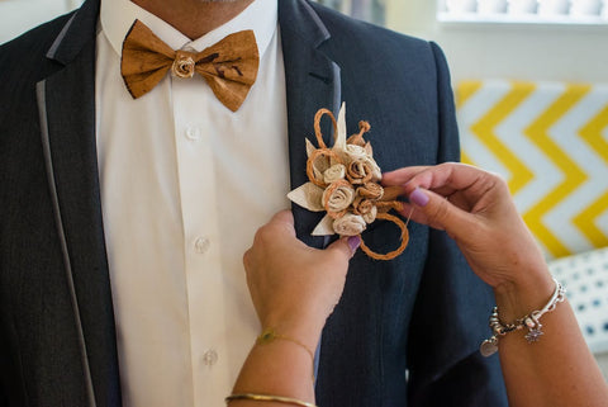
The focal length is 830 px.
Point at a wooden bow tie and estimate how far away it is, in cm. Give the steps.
Location: (208, 62)
Endpoints: (122, 57), (256, 70)
Size in the image = √((256 - 122)² + (70 - 57)²) = 135 px
True size ≈ 11.3 cm
Depth = focal length · true size / size in the image = 830 · 11.3 / 135 = 69.5 cm
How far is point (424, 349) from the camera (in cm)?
80.6
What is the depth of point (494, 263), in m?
0.68
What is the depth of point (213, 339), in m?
0.71
